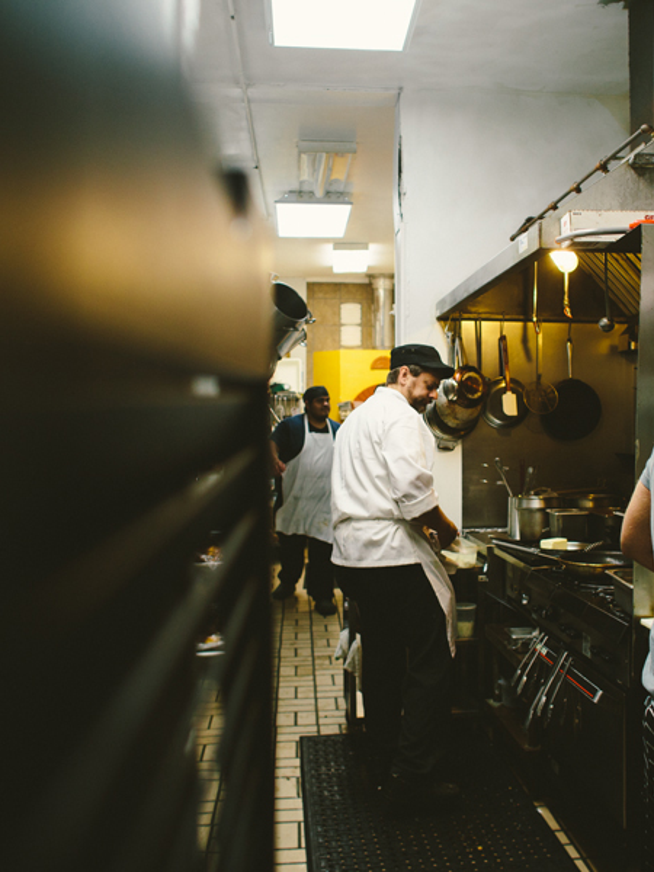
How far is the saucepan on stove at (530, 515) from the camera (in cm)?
365.6
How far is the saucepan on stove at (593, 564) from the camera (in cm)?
295.4
